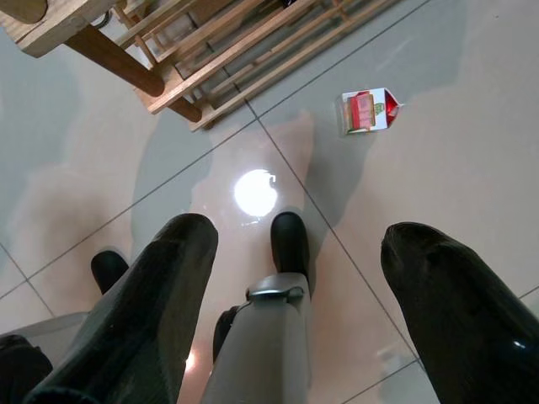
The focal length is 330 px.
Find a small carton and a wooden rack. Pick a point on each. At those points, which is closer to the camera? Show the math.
Small carton: pixel (367, 109), depth: about 57.1 cm
Wooden rack: pixel (238, 45), depth: about 38.7 cm
Depths: 38.7 < 57.1
Closer to the camera: wooden rack
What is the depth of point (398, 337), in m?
0.672
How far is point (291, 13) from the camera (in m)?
0.390
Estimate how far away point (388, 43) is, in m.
0.626
